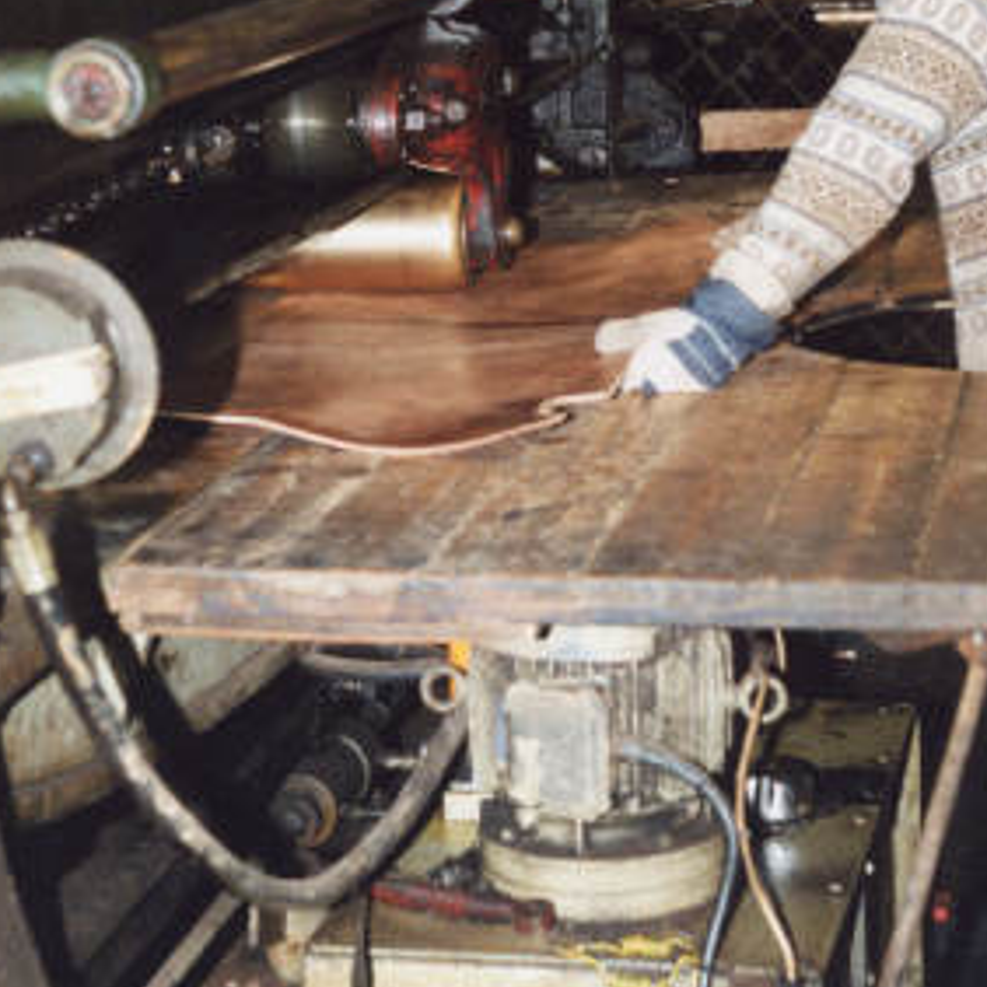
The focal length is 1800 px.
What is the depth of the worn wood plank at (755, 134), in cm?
435.9
